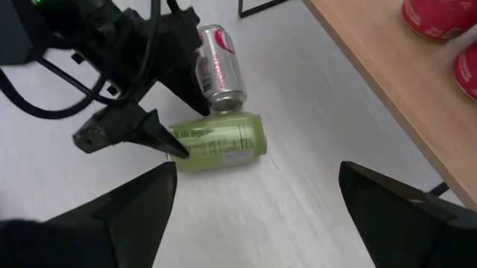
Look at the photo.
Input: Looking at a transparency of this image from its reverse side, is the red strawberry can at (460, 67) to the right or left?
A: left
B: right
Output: A
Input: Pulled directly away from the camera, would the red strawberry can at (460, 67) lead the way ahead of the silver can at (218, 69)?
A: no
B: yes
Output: A
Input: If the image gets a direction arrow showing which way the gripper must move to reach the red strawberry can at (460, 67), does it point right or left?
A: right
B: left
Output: A
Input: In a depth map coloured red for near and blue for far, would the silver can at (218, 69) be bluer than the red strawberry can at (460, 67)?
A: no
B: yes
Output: B
